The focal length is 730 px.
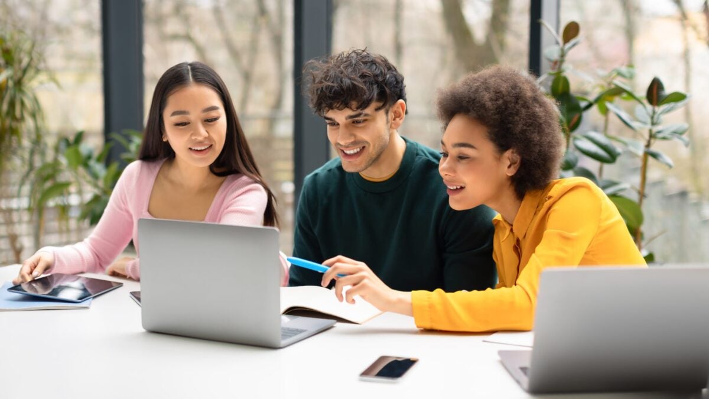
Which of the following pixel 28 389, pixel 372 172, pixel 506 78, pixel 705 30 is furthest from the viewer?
pixel 705 30

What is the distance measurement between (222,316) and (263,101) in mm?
2333

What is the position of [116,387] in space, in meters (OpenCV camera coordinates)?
(-0.37, 0.30, 1.15)

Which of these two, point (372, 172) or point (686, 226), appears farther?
point (686, 226)

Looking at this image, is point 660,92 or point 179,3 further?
point 179,3

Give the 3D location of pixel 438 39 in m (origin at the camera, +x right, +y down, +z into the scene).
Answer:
(0.37, -0.71, 3.24)

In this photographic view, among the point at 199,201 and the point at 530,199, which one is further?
the point at 199,201

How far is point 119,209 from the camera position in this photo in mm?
2141

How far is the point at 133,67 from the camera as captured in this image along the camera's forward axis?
360cm

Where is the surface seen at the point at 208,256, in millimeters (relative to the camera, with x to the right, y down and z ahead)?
(-269, 104, 1340)

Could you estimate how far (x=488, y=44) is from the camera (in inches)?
124

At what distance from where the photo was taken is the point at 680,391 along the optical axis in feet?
3.75

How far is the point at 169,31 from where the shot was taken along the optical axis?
366cm

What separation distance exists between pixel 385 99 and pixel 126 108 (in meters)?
2.08

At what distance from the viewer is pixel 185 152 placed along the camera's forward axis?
6.55ft

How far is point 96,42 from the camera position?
3.70 meters

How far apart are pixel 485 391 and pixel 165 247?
0.66m

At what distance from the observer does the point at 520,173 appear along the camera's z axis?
5.45 ft

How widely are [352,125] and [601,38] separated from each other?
1.38 meters

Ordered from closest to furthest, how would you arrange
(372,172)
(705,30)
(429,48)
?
1. (372,172)
2. (705,30)
3. (429,48)

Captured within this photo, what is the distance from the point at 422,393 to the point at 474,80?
2.67 ft

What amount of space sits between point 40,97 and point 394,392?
3.19 meters

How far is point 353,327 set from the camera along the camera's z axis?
4.87 ft
